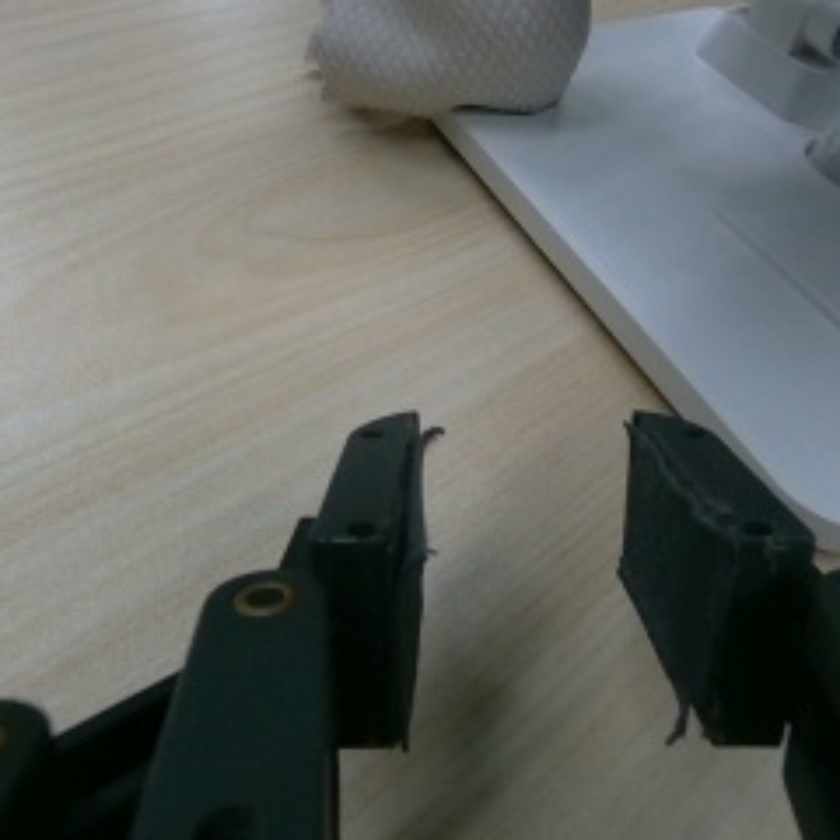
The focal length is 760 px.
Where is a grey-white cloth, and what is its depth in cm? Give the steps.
Pixel: (418, 57)
Edges: (313, 57), (579, 57)
Apparent span = 579 - 313 = 266 px
Physical span ≈ 6.4 cm
Depth = focal length × physical span / apparent span = 760 × 6.4 / 266 = 18.3 cm
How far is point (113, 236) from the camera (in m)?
0.166
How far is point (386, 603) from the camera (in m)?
0.072
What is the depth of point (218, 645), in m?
0.062
